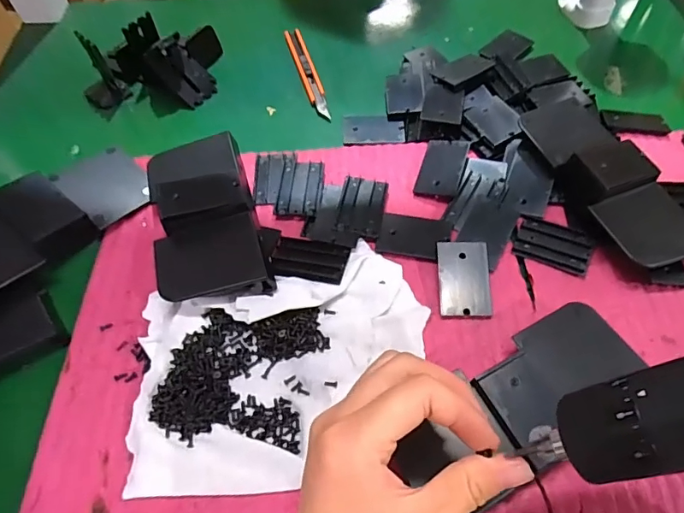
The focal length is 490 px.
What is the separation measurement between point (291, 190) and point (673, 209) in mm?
289

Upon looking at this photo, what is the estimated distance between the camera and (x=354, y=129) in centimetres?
44.1

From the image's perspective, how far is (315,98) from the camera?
47.0 centimetres

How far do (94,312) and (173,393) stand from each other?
9.1 centimetres

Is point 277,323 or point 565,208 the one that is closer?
point 277,323

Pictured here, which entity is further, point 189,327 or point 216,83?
point 216,83

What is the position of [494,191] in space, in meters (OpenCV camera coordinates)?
(0.121, -0.051, 0.374)

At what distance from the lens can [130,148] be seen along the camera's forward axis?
44.7cm

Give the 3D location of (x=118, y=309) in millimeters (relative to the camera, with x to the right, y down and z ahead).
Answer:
(-154, 37, 350)

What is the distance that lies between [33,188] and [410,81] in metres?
0.325

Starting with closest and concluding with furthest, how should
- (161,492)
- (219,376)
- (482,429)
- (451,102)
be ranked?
1. (482,429)
2. (161,492)
3. (219,376)
4. (451,102)

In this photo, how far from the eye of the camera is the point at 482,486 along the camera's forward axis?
202mm

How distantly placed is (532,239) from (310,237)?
16.8 centimetres

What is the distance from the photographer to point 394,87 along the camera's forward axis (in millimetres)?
457

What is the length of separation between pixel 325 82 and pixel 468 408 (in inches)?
14.51

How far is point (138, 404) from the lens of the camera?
31.1 cm

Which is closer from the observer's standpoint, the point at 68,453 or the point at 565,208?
the point at 68,453

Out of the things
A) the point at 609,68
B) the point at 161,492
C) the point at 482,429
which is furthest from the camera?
the point at 609,68

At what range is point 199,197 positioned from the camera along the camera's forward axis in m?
0.364

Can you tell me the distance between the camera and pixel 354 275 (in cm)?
34.9

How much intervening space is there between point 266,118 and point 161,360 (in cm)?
24.6

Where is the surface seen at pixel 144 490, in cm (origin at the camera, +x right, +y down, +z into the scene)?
(-11.2, 13.4, 28.8)

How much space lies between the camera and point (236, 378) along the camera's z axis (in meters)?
0.318
